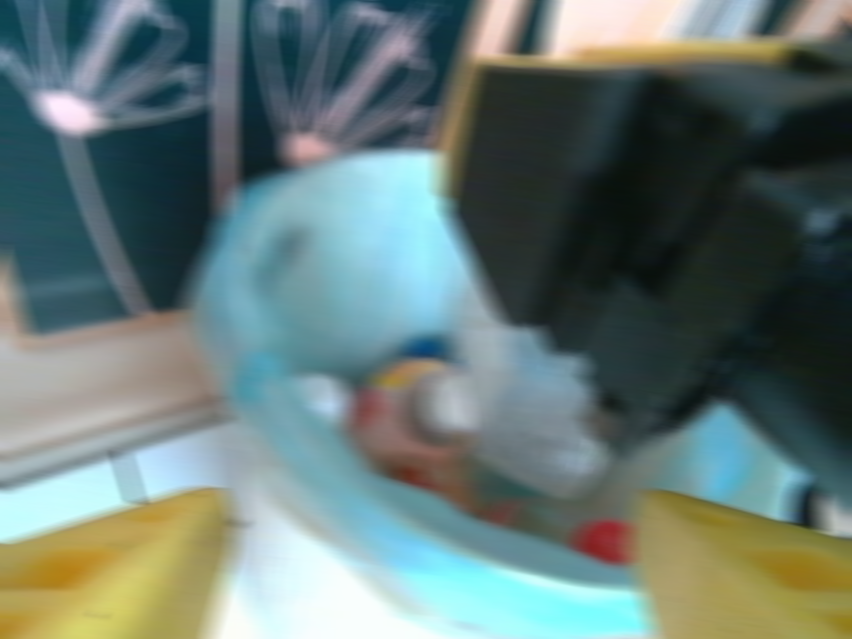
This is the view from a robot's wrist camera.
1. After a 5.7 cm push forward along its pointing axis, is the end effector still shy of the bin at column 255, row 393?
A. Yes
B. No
A
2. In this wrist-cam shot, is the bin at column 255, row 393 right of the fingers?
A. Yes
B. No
B
